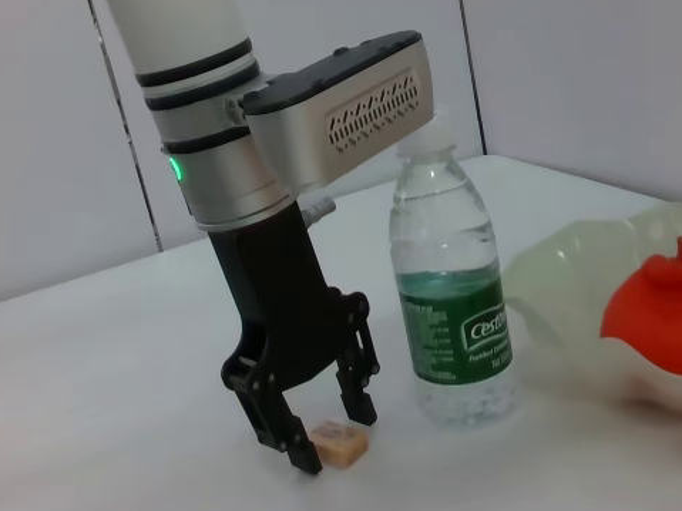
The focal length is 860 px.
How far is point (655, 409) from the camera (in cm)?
47.9
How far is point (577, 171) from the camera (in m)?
0.909
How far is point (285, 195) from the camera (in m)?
0.416
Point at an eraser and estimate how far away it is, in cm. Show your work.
Position in the image: (341, 446)
Edge pixels: (336, 467), (341, 423)
Size in pixels = √((341 − 336)² + (467 − 423)²) = 44 px
Real size ≈ 2.6 cm
Depth = focal length × real size ÷ size in pixels = 860 × 2.6 ÷ 44 = 50.8 cm
